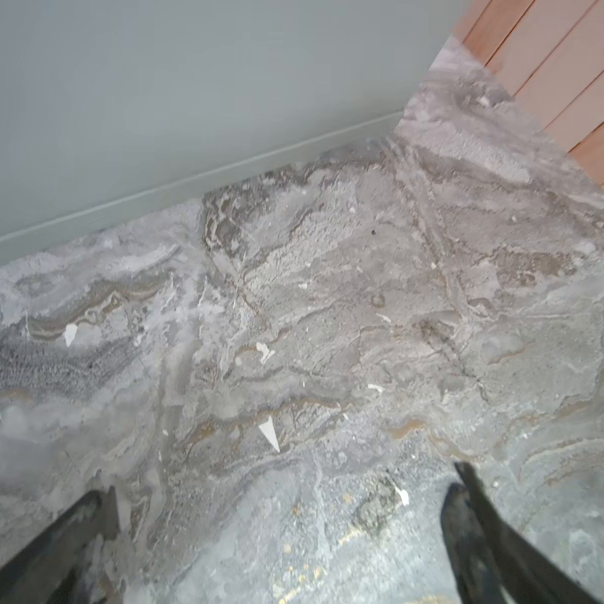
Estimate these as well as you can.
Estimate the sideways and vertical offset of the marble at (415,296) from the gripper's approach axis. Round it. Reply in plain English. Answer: Move 12cm right and 3cm down.
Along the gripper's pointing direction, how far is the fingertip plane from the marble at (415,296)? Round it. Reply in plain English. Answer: Something like 20cm.
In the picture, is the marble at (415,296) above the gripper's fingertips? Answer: Yes.
